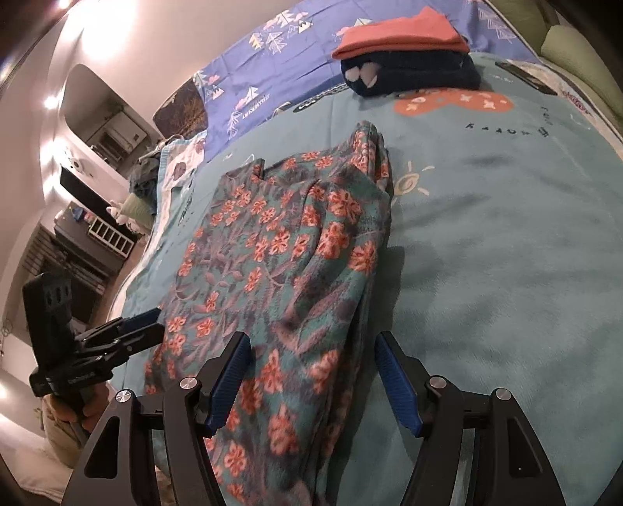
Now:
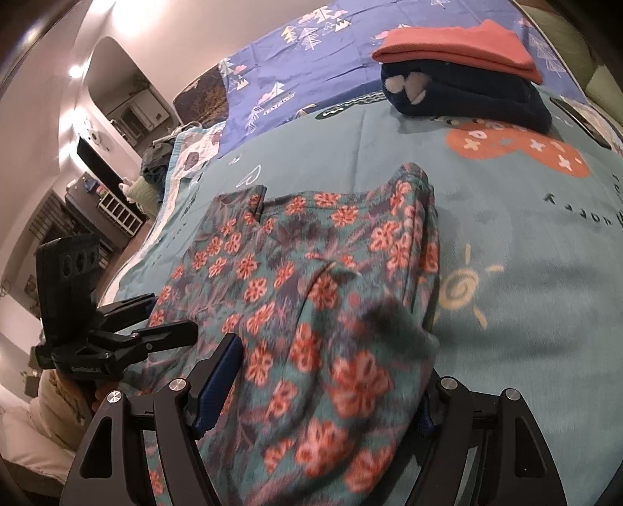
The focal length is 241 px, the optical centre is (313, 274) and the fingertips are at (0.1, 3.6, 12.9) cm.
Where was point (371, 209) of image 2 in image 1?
[341, 154]
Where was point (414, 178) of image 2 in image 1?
[366, 128]
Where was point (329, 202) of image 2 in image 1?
[312, 157]
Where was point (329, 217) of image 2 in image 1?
[313, 165]
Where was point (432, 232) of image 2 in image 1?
[383, 158]
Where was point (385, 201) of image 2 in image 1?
[350, 147]
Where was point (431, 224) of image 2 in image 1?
[382, 154]
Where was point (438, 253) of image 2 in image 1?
[389, 169]
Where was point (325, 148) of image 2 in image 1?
[305, 132]
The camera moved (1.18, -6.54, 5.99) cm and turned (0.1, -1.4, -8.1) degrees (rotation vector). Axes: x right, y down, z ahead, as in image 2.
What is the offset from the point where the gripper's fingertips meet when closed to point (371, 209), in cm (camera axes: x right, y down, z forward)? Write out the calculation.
Match in image 1: (341, 154)
Lens distortion: too large to triangulate
Depth by eye ≈ 13.3 cm
Right of the camera ≈ 3.4 cm
Down from the camera ≈ -3.8 cm
From the fingertips = (right, down, depth) - fingertips = (3.4, -3.8, 13.3) - (0.1, 3.6, 12.9) = (3.3, -7.4, 0.4) cm
Would the fingertips close on that exact spot? no
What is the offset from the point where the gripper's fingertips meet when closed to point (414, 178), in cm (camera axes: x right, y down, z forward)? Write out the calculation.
Match in image 1: (366, 128)
Lens distortion: too large to triangulate
Depth by eye ≈ 11.1 cm
Right of the camera ≈ 5.3 cm
Down from the camera ≈ -5.0 cm
From the fingertips = (right, down, depth) - fingertips = (5.3, -5.0, 11.1) - (0.1, 3.6, 12.9) = (5.2, -8.6, -1.8) cm
Would the fingertips close on that exact spot? no
